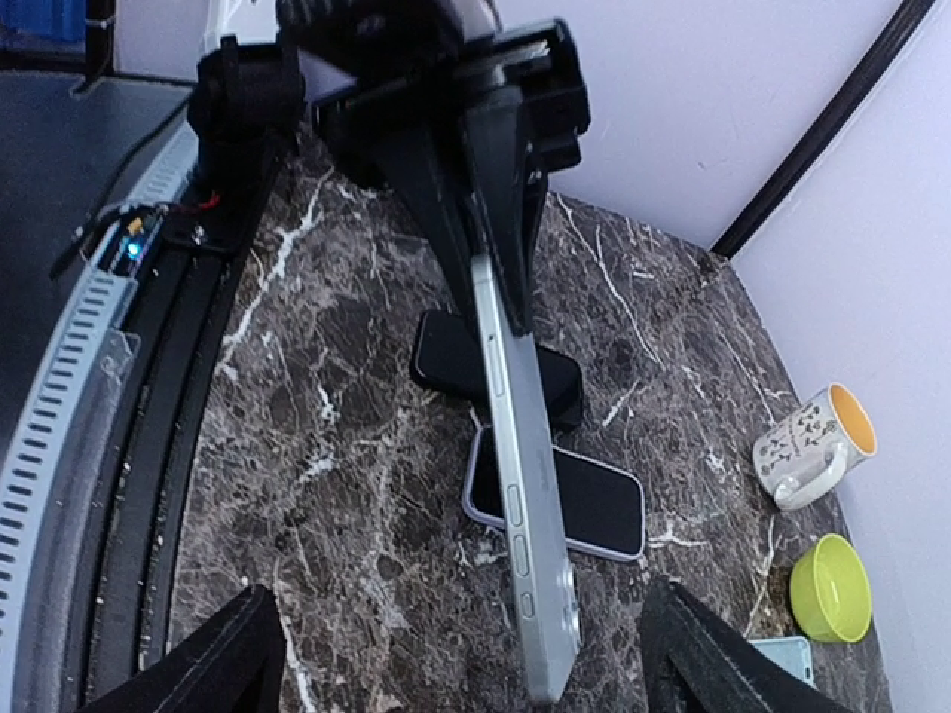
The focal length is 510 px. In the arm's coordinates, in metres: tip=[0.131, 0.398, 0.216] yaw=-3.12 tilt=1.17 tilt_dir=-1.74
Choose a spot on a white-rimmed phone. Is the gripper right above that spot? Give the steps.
White-rimmed phone: pixel (543, 578)
Where the gripper would land: (318, 668)
Error right in the image ≈ 0.037 m
Error up in the image ≈ 0.018 m
Image right, in the arm's axes = (cos(yaw), sin(yaw)) = (cos(-3.12), sin(-3.12)) = (-1.000, -0.022)
Image up, in the arm's axes = (-sin(yaw), cos(yaw)) = (0.022, -1.000)
Move = error right × image right + error up × image up = 0.037 × (-1.000, -0.022) + 0.018 × (0.022, -1.000) = (-0.037, -0.019) m
New position = tip + move = (0.131, 0.398) + (-0.037, -0.019) = (0.094, 0.379) m
Distance to move = √((-0.037)² + (-0.019)²) = 0.042 m
Lined up (within 0.02 m)? 0.042 ≥ 0.02, so no
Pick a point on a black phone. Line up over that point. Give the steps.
Black phone: pixel (602, 498)
Where the gripper would land: (318, 668)
Error right in the image ≈ 0.196 m
Error up in the image ≈ 0.133 m
Image right, in the arm's axes = (cos(yaw), sin(yaw)) = (cos(-3.12), sin(-3.12)) = (-1.000, -0.022)
Image up, in the arm's axes = (-sin(yaw), cos(yaw)) = (0.022, -1.000)
Move = error right × image right + error up × image up = 0.196 × (-1.000, -0.022) + 0.133 × (0.022, -1.000) = (-0.193, -0.137) m
New position = tip + move = (0.131, 0.398) + (-0.193, -0.137) = (-0.062, 0.261) m
Distance to move = √((-0.193)² + (-0.137)²) = 0.237 m
Lined up before moving (within 0.02 m)? 0.237 ≥ 0.02, so no
